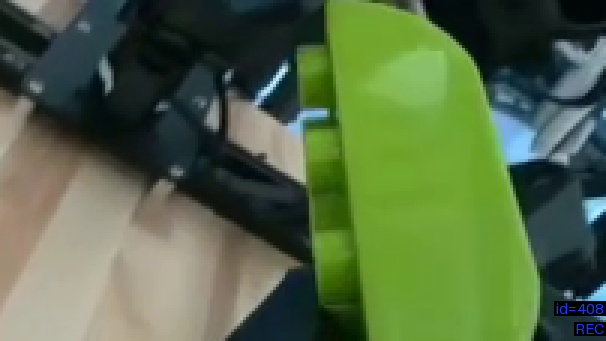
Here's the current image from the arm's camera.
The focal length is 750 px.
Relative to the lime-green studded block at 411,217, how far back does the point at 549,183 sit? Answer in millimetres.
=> roughly 122 mm
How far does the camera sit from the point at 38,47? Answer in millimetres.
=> roughly 547 mm
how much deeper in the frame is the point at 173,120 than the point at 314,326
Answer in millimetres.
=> roughly 459 mm
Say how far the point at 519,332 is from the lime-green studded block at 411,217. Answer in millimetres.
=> roughly 18 mm
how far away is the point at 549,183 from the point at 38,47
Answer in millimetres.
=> roughly 436 mm
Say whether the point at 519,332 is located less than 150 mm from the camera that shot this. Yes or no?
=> yes
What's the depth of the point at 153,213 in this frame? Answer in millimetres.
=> roughly 518 mm
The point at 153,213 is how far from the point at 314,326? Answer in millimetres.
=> roughly 445 mm
